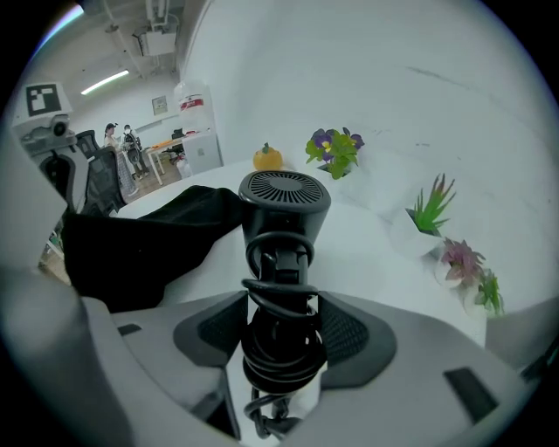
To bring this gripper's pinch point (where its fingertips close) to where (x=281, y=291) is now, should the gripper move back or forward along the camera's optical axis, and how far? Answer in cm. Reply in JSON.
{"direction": "back", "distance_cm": 2.1}

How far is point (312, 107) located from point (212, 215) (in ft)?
1.185

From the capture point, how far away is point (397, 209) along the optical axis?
22.3 cm

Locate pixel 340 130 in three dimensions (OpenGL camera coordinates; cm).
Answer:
(13.7, 22.1, -25.0)

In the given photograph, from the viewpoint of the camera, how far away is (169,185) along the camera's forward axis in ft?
1.215

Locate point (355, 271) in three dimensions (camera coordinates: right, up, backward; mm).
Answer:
(110, -68, -175)

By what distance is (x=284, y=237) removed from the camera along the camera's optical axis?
9.8 cm

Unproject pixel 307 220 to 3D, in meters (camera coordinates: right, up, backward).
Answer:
(0.020, 0.004, -0.098)

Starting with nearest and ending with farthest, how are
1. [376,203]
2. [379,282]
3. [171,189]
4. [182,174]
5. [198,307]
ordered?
[198,307], [379,282], [376,203], [171,189], [182,174]

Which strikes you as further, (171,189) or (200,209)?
(171,189)

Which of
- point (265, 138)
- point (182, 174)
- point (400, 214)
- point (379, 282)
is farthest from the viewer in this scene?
point (182, 174)

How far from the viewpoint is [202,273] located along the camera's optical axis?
169mm

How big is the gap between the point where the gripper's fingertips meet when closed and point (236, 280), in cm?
8.1

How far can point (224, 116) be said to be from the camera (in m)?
0.696

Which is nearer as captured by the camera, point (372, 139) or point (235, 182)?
point (372, 139)

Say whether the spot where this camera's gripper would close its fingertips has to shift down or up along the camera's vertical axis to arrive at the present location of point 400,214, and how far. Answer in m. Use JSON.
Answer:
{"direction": "up", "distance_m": 0.074}

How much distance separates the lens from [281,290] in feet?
0.281

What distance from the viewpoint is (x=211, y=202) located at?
0.869 feet

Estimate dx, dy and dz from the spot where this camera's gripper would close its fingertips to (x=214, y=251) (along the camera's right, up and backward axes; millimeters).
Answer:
(-100, 11, -89)

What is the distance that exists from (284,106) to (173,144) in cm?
321.5

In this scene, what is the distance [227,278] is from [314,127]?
15.52 inches

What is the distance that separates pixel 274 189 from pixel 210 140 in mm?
1248

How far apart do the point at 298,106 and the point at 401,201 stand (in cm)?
36.3

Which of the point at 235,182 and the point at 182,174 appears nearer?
the point at 235,182

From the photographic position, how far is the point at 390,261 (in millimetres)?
183

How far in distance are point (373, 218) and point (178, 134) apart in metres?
4.963

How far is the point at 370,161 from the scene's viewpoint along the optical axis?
9.12 inches
